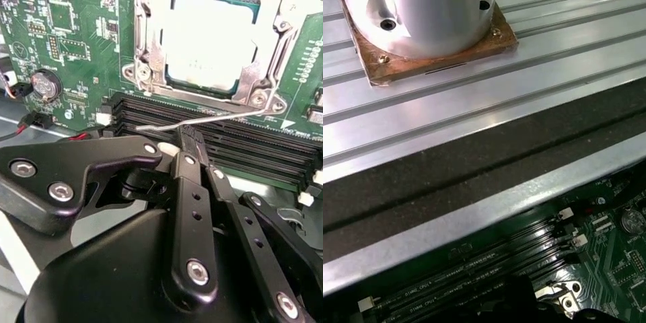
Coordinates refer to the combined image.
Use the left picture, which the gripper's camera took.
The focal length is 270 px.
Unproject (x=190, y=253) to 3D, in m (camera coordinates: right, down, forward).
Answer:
(0.007, 0.024, 0.069)

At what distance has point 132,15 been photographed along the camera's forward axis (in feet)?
0.484

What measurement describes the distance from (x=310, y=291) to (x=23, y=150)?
10.1cm

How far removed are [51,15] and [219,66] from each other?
0.359ft

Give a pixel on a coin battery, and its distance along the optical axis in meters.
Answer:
(46, 85), 0.195 meters

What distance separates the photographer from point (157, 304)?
61 millimetres

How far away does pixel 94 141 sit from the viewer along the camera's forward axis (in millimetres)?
100

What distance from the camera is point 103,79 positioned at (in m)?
0.182

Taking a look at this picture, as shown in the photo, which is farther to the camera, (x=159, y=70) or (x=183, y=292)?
(x=159, y=70)

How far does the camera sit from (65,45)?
0.175m

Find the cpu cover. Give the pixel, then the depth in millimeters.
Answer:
[151,47], 149 millimeters

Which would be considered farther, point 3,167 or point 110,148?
point 110,148

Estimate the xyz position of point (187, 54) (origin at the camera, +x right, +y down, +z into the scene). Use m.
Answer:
(0.014, -0.058, 0.145)

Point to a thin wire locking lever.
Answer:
(239, 115)

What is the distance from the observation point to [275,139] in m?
0.166

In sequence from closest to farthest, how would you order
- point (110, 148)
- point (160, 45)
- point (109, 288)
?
point (109, 288) < point (110, 148) < point (160, 45)

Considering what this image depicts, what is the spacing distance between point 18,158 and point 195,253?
0.056m

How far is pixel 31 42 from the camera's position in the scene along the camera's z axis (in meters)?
0.182

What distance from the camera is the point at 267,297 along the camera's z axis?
2.63 inches

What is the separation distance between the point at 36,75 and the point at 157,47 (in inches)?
3.84
